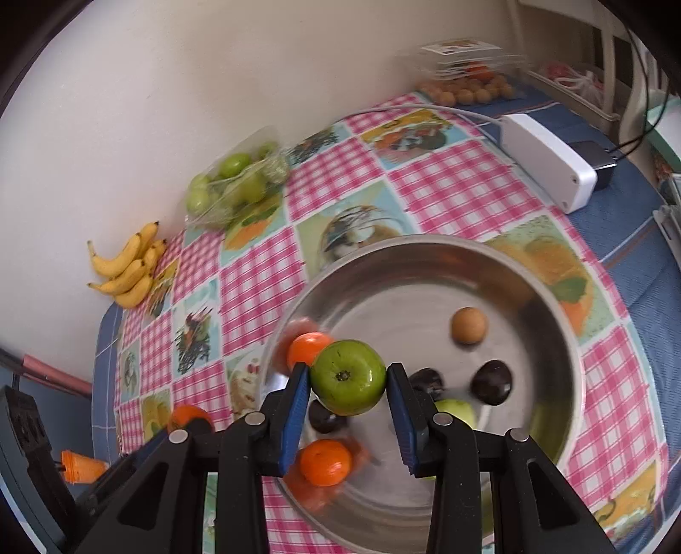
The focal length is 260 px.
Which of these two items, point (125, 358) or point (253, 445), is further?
point (125, 358)

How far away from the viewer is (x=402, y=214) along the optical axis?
0.243 meters

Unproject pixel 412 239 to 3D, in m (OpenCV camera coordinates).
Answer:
(0.051, -0.046, 0.191)

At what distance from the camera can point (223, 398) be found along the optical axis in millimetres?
252

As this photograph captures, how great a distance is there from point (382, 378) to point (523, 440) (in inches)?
2.63

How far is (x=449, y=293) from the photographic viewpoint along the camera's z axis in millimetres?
193

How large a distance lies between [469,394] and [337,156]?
0.329 m

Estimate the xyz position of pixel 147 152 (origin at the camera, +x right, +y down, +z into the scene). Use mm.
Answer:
(-361, -269, 315)

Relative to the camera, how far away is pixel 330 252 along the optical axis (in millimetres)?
262

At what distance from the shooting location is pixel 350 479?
0.170 metres

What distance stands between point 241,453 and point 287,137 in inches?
18.16

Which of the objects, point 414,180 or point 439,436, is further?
point 414,180

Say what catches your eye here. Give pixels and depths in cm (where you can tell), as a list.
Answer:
- bowl [425,272]: 20.0 cm
- green apple [347,377]: 11.0 cm
- blue table [630,238]
- box [549,162]: 16.0 cm

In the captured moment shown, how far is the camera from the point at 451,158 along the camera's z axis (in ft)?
0.801

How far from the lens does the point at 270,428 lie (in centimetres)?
7.8

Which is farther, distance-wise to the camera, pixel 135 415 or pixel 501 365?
pixel 135 415

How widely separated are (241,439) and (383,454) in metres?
0.138

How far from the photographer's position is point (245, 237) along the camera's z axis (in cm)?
33.0
